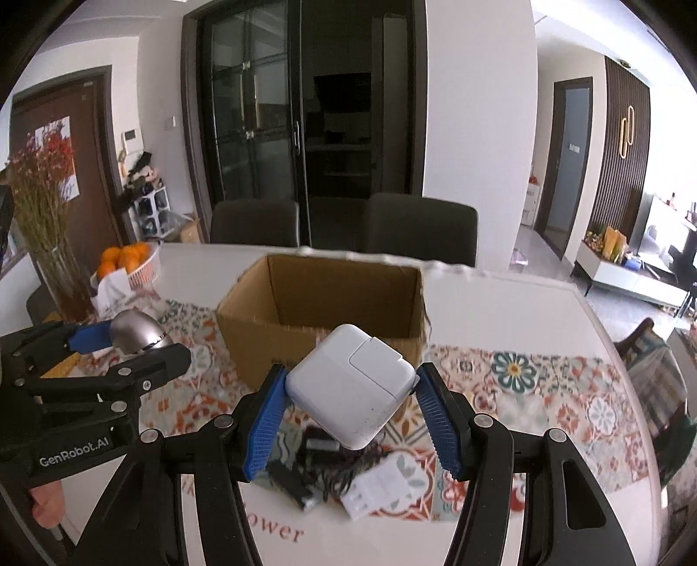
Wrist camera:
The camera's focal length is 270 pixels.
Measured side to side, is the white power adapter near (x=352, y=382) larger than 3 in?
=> nope
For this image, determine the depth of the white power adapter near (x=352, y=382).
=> roughly 4.1 in
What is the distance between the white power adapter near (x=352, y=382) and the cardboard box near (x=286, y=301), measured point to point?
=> roughly 13.9 in
